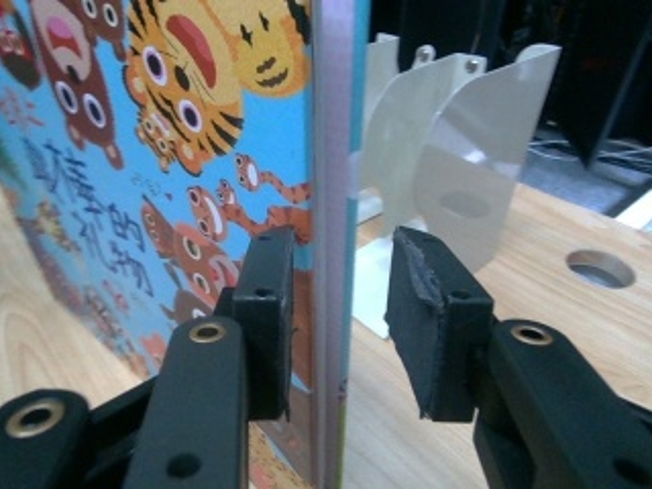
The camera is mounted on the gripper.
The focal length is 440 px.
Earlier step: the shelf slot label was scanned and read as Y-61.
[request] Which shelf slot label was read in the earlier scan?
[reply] Slot Y-61
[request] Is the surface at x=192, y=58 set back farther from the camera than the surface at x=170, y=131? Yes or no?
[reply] no
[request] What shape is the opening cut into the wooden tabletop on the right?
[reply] Round hole
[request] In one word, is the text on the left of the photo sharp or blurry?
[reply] Blurry
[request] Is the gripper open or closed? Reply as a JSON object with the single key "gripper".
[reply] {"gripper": "open"}
